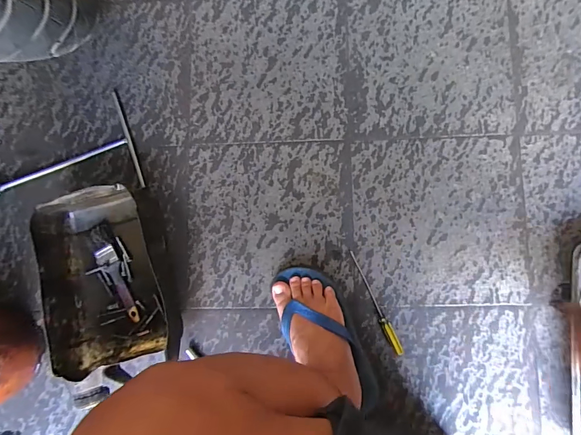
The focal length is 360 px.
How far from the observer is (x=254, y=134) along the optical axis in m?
0.66

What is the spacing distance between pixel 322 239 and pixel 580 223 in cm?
44.3

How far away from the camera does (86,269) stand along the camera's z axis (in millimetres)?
667

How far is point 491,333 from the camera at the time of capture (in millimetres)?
565

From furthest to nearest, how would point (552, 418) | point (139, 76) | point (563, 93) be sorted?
point (139, 76)
point (563, 93)
point (552, 418)

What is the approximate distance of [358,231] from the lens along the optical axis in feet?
2.02

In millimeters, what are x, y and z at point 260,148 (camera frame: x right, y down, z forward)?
(-52, -127, 656)

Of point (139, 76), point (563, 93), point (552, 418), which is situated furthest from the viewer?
point (139, 76)

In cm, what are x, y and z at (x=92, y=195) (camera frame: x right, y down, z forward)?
(-32.1, -3.6, 61.3)

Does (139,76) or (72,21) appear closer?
(72,21)

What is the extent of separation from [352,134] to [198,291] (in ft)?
1.28

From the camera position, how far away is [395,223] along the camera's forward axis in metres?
0.61

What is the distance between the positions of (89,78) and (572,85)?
88.9cm

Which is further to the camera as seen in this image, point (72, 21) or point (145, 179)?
point (145, 179)

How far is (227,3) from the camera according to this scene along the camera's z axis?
27.33 inches

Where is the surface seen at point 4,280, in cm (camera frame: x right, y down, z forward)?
(-50.8, 11.3, 68.6)

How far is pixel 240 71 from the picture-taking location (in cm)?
67.5

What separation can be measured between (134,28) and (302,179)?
43.8 cm

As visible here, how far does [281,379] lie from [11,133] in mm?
737

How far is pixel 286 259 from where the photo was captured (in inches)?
24.64

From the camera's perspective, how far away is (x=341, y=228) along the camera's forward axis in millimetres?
620

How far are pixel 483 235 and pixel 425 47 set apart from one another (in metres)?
0.36
